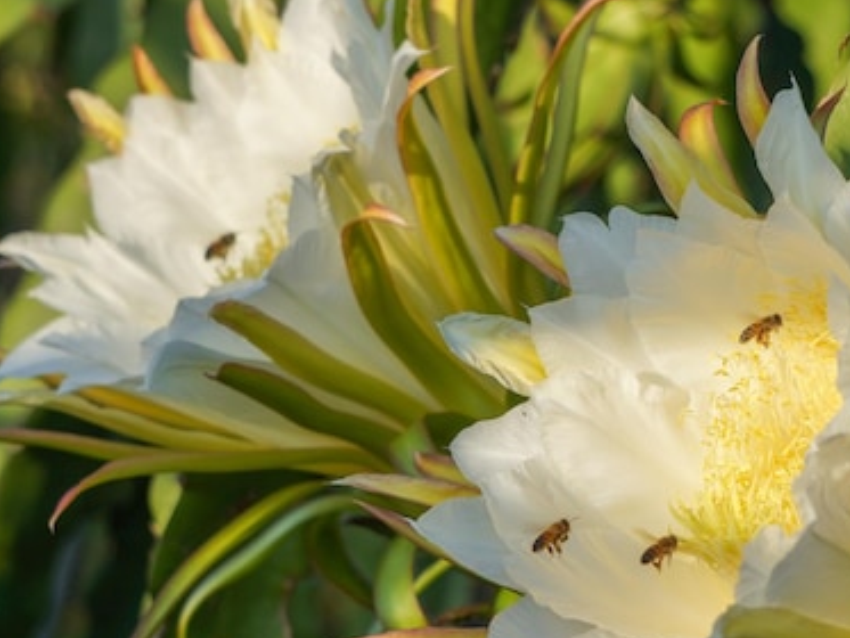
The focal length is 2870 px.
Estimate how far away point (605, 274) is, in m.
0.970
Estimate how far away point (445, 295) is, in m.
1.115
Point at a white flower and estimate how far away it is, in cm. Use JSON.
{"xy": [714, 456], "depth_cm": 97.2}
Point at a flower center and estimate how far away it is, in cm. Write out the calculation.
Position in the image: (762, 427)
Edges: (714, 563), (819, 283)
Apparent size = sqrt((819 - 714)^2 + (563 - 283)^2) = 299 px
Actual size ≈ 10.1 cm
Distance = focal length * actual size / apparent size = 2870 * 10.1 / 299 = 96.9 cm
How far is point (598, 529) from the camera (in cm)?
93.1
